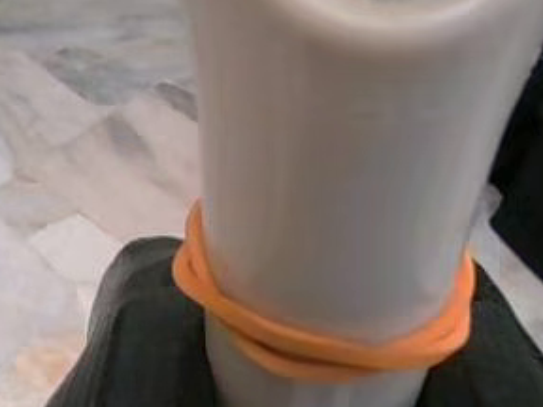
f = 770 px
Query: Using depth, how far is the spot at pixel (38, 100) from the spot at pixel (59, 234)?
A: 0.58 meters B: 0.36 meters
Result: B
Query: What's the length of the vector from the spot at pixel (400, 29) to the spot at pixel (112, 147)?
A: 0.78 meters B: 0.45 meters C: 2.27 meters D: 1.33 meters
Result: D
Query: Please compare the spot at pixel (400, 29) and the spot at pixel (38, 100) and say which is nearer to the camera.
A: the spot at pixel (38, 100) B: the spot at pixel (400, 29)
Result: B
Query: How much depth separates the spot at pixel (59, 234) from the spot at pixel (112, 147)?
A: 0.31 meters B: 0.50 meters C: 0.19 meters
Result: C
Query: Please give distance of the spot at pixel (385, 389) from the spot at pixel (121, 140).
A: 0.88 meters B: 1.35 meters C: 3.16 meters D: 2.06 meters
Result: B
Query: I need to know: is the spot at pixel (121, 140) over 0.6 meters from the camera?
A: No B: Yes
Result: B
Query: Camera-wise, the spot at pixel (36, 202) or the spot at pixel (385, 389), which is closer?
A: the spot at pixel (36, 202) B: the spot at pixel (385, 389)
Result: B
